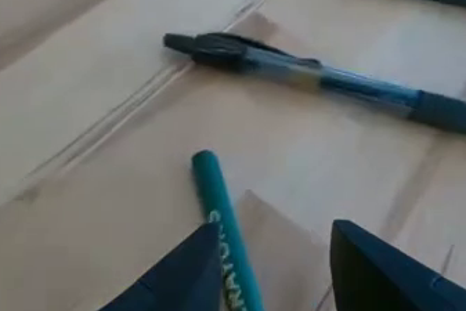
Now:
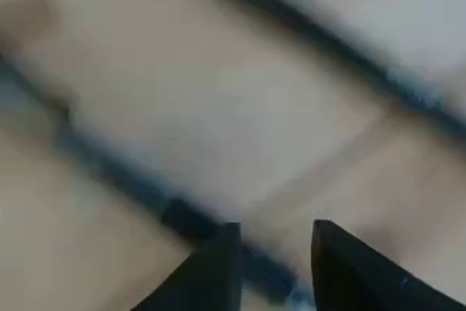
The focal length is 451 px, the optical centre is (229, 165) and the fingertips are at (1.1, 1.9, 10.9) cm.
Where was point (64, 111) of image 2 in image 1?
[316, 62]
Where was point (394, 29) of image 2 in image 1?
out of view
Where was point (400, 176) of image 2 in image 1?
out of view
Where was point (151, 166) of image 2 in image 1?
[382, 86]
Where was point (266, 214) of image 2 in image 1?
out of view
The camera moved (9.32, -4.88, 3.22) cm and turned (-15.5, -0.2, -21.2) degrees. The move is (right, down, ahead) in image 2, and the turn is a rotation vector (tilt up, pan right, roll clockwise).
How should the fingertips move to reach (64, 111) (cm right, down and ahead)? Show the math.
Match in image 1: (316, 62)
Lens distortion: small
With the camera's turn undone = (316, 62) rotated by (15.5, 0.2, 21.2) degrees = (384, -31)
Disparity in x = 384 − 64 = 320 px
Pixels from centre = 384 − 229 = 155 px
Depth = (focal length × move right − pixels from centre × move ahead) ÷ disparity = (451 × 9.32 − 155 × 3.22) ÷ 320 = (4203.32 − 499.1) ÷ 320 = 3704.22 ÷ 320 = 11.6 cm
Right of the camera = (x − centre x) × depth ÷ focal length = (64 − 229) × 11.6 ÷ 451 = -4.2 cm
Down from the camera = (y − centre y) × depth ÷ focal length = (111 − 165) × 11.6 ÷ 451 = -1.4 cm
From the fingertips = (right, down, depth) − fingertips = (-4.2, -1.4, 11.6) − (1.1, 1.9, 10.9) = (-5.3, -3.3, 0.7) cm
Between the fingers? no
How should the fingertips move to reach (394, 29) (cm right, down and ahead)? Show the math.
Match in image 1: out of view, so can't triangulate
Estimated depth ≈ 15.1 cm
Right of the camera = (x − centre x) × depth ÷ focal length = (394 − 229) × 15.1 ÷ 451 = 5.5 cm
Down from the camera = (y − centre y) × depth ÷ focal length = (29 − 165) × 15.1 ÷ 451 = -4.6 cm
From the fingertips = (right, down, depth) − fingertips = (5.5, -4.6, 15.1) − (1.1, 1.9, 10.9) = (4.4, -6.5, 4.2) cm
Between the fingers? no
